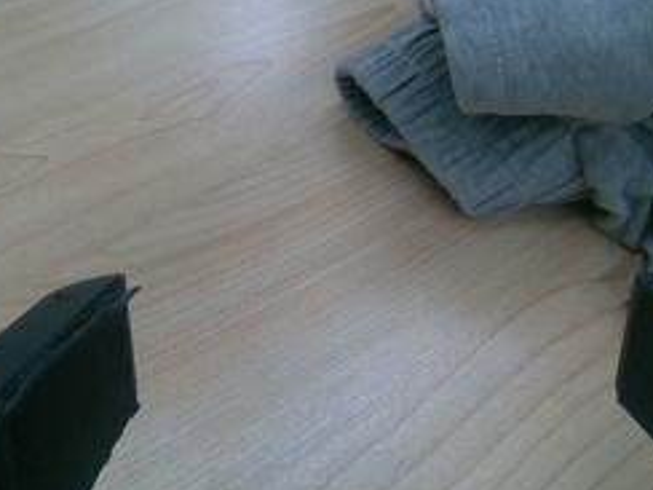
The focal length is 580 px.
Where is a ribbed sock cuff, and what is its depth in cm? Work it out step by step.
Position in the image: (445, 121)
Edges: (359, 54), (565, 199)
Apparent size = sqrt((565 - 359)^2 + (199 - 54)^2) = 252 px
True size: about 8.8 cm
Distance = focal length * true size / apparent size = 580 * 8.8 / 252 = 20.3 cm
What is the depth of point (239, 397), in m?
0.167
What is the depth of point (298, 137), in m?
0.224
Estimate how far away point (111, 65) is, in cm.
24.0
